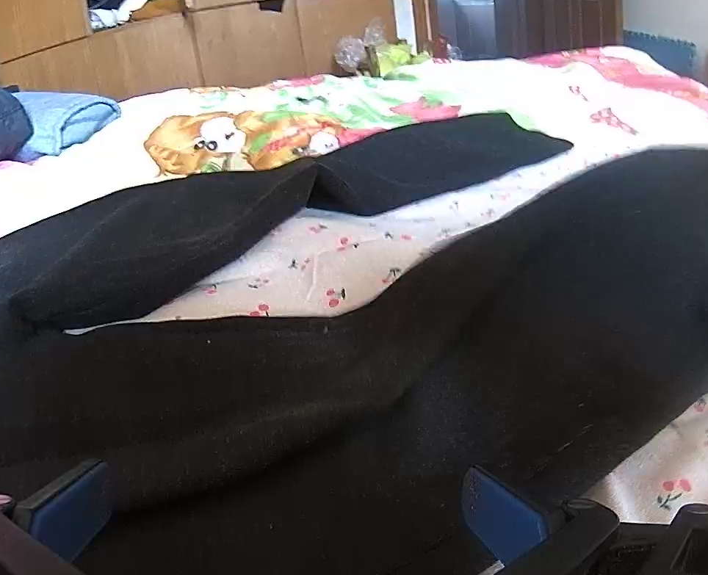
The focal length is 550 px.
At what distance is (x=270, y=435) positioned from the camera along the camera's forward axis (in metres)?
0.211

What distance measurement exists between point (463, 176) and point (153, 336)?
13.09 inches

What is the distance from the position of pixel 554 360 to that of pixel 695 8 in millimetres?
2441

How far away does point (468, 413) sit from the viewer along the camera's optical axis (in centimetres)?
22.0

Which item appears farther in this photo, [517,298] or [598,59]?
[598,59]

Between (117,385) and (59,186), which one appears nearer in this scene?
(117,385)

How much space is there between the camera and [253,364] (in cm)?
25.5

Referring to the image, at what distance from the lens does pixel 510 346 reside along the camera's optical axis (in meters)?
0.252

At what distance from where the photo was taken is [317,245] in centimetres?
36.0

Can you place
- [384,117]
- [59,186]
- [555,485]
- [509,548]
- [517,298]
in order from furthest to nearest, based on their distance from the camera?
[384,117], [59,186], [517,298], [555,485], [509,548]

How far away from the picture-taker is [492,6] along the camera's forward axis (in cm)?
370.4

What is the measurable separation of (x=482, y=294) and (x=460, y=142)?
1.017ft

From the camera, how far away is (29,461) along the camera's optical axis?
0.635ft

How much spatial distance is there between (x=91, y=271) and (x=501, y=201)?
12.84 inches

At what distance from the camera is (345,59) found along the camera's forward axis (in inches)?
77.94

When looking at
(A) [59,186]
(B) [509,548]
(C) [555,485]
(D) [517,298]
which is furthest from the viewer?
(A) [59,186]

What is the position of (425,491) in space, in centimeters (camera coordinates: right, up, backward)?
(2.7, -7.3, -19.0)

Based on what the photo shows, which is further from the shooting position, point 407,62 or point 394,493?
point 407,62

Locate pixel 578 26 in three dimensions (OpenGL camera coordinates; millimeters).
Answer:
(1178, 1347, -2431)

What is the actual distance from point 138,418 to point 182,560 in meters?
0.077

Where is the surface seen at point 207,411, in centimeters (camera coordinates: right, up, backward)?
(-6.3, -5.3, -22.8)

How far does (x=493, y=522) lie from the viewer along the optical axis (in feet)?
0.383

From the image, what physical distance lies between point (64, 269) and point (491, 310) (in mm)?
252
